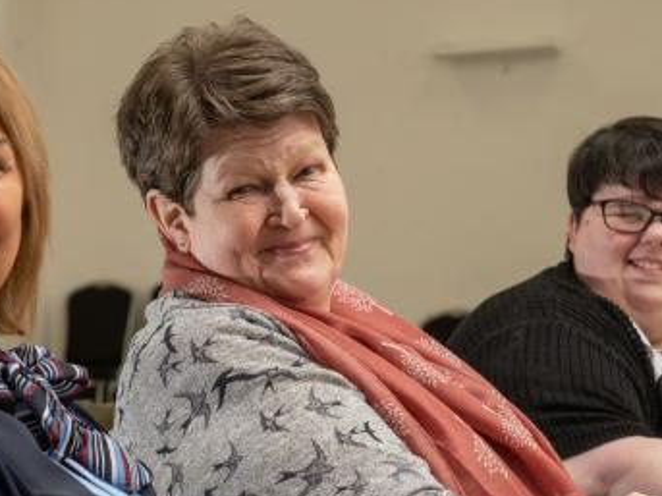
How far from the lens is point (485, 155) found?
1062 cm

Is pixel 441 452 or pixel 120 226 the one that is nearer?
pixel 441 452

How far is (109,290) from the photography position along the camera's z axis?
35.6ft

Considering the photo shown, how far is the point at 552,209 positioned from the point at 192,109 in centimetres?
850

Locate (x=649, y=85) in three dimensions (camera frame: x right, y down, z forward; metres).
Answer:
(1.76, -0.90, 10.42)

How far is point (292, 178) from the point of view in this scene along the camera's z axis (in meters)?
2.17

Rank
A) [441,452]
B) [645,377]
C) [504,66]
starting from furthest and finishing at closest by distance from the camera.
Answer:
[504,66], [645,377], [441,452]

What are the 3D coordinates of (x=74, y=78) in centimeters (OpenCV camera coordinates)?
(-155, -102, 1134)

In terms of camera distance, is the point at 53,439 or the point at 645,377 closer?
the point at 53,439

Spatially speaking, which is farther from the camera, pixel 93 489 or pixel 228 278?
pixel 228 278

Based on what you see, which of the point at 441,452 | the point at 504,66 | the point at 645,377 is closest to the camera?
the point at 441,452

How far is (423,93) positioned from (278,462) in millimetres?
8992

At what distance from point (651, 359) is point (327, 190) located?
31.4 inches

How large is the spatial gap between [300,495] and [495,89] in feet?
29.3

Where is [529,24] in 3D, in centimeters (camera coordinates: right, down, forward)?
(112, -126, 1057)

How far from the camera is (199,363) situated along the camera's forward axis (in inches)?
76.0

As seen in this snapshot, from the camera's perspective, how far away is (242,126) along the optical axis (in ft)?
6.99

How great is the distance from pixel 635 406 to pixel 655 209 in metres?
0.38

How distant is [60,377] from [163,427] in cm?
21

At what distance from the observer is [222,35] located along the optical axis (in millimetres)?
2119

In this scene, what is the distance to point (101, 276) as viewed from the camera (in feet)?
36.9

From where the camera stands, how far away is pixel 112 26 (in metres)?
11.3

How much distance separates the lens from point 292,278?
7.00ft
